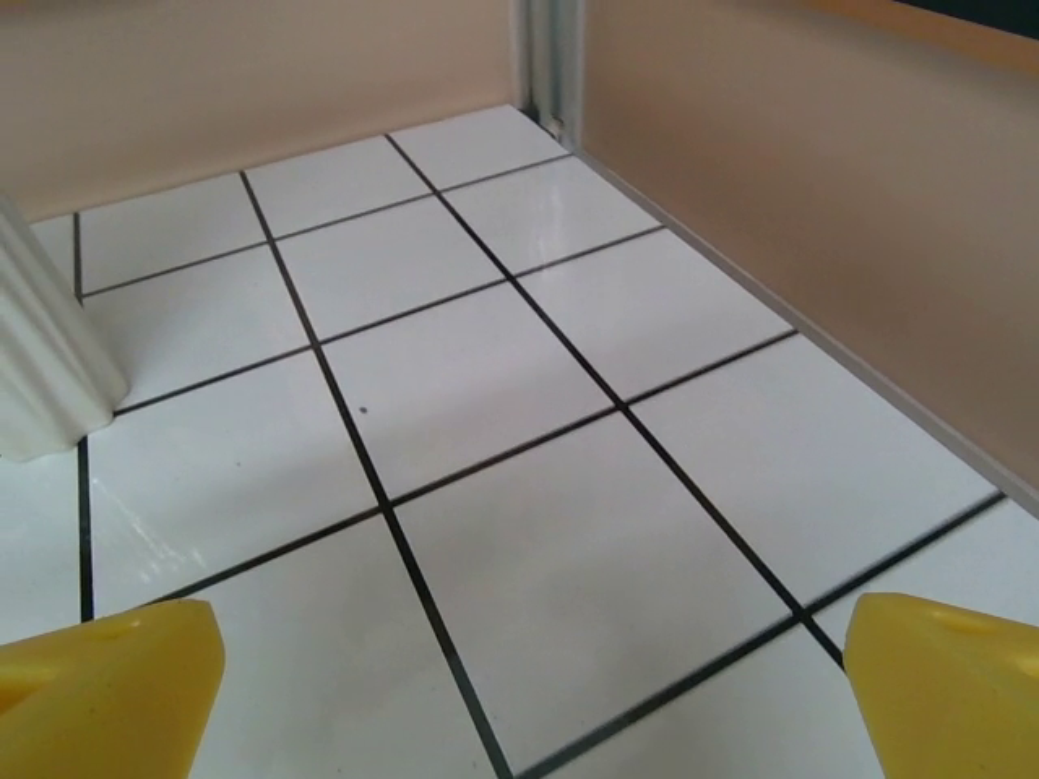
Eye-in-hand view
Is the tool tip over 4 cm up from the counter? yes
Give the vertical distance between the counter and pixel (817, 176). about 3.1 cm
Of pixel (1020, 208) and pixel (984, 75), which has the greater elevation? pixel (984, 75)
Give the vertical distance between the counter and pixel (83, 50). about 7.3 cm
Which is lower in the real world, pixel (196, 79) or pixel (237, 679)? pixel (237, 679)
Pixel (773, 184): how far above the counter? about 1.6 cm
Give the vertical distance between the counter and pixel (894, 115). about 7.0 cm
